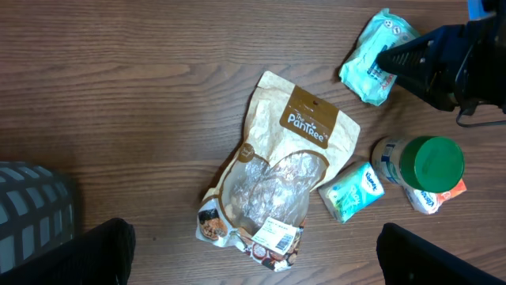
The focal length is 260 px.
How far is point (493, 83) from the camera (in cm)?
24.3
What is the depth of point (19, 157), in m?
0.298
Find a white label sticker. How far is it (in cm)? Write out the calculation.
Location: (274, 236)
Edge pixels: (261, 228), (291, 242)
Span in pixels = sqrt((291 - 261)^2 + (242 - 228)^2) = 33 px
Real span ≈ 4.1 cm
Distance = focal length * real span / span in pixels = 260 * 4.1 / 33 = 32.3 cm
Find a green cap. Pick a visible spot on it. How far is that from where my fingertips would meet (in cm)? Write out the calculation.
Where the fingertips would meet: pixel (251, 234), depth ≈ 9.5 cm
Green cap: pixel (432, 165), depth ≈ 28.8 cm
Forward = object depth - fingertip depth = 28.8 - 9.5 = 19.3 cm
Right of the fingertips ≈ 20.3 cm
Down from the fingertips ≈ -0.9 cm
Straight-line distance = sqrt(forward^2 + right^2 + down^2) = sqrt(19.3^2 + 20.3^2 + (-0.9)^2) = 28.0 cm
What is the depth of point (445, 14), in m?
0.380
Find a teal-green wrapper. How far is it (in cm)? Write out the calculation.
Location: (389, 32)
Edge pixels: (358, 93), (401, 18)
Span in pixels = sqrt((401 - 358)^2 + (93 - 18)^2) = 86 px
Real span ≈ 11.7 cm
Distance = focal length * real span / span in pixels = 260 * 11.7 / 86 = 35.4 cm
